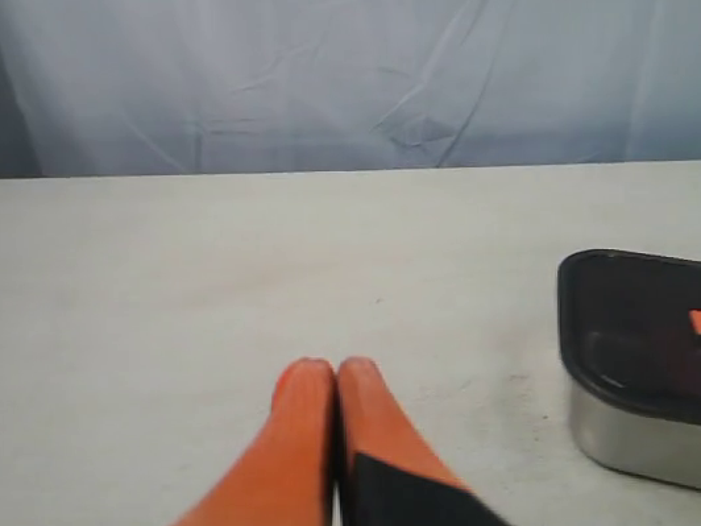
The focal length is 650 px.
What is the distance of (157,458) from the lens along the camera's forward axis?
0.383m

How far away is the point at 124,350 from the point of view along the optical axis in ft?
1.511

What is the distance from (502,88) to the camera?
0.739m

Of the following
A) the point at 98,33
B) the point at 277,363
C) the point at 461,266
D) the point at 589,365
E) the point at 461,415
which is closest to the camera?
the point at 589,365

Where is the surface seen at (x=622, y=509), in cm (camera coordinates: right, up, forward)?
(14.6, -13.2, 36.4)

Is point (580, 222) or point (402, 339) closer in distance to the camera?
point (402, 339)

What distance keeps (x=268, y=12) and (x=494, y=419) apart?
0.479 meters

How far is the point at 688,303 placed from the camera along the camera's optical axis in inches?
15.81

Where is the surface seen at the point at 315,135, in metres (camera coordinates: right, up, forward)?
(-0.041, 0.151, 0.757)

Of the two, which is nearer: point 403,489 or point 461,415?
point 403,489

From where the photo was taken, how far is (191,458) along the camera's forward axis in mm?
384

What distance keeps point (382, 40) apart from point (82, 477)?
1.718 ft

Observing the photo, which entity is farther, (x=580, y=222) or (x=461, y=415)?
(x=580, y=222)

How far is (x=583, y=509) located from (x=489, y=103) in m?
0.500

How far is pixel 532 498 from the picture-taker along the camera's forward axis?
0.368 metres

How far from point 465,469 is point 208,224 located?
339mm

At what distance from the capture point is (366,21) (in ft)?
2.251

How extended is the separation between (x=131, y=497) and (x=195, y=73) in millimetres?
492

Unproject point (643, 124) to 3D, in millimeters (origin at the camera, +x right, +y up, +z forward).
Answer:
(344, 163, 776)

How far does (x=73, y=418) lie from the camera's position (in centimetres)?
40.7

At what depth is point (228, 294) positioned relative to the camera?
518 millimetres

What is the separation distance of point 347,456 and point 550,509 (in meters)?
0.306

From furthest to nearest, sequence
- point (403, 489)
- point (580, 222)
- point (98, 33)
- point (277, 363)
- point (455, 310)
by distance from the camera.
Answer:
point (98, 33) → point (580, 222) → point (455, 310) → point (277, 363) → point (403, 489)
